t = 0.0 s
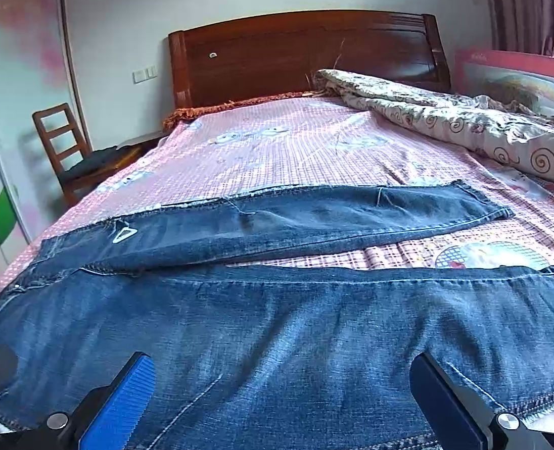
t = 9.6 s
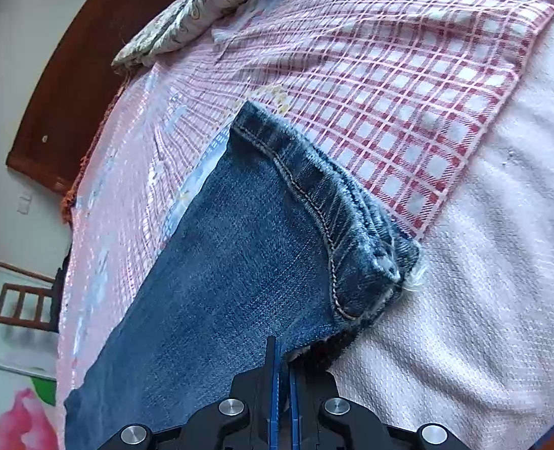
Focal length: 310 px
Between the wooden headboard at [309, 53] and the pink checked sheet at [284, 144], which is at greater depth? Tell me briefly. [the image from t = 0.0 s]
The wooden headboard is the more distant one.
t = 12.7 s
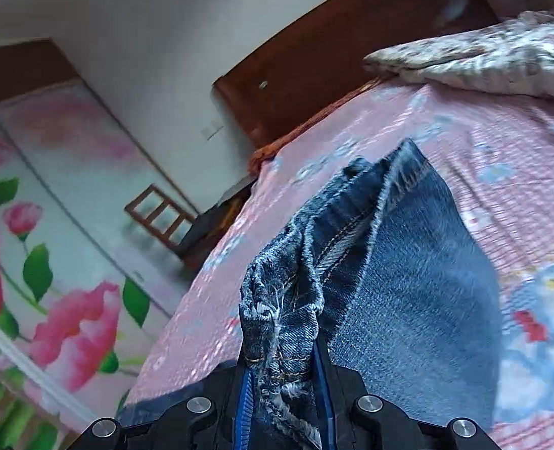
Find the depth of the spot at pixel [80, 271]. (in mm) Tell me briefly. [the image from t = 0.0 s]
346 mm from the camera.
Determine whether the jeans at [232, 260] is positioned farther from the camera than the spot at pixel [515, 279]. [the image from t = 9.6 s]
Yes.
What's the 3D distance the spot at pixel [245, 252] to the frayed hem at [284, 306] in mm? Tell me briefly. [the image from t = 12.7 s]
Looks like 727 mm.
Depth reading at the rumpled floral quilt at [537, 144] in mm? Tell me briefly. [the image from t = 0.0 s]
The rumpled floral quilt at [537, 144] sits about 472 mm away.
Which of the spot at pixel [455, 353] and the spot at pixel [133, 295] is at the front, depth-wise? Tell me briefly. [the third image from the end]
The spot at pixel [455, 353] is the nearer one.
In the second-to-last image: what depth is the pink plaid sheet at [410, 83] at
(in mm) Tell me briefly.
Its depth is about 124 mm.
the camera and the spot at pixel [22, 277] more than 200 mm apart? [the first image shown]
Yes.
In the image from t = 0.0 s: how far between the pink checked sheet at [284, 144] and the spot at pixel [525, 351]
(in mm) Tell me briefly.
It's about 781 mm.
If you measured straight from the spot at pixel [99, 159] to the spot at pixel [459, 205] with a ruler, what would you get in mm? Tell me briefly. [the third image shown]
It's about 2185 mm.
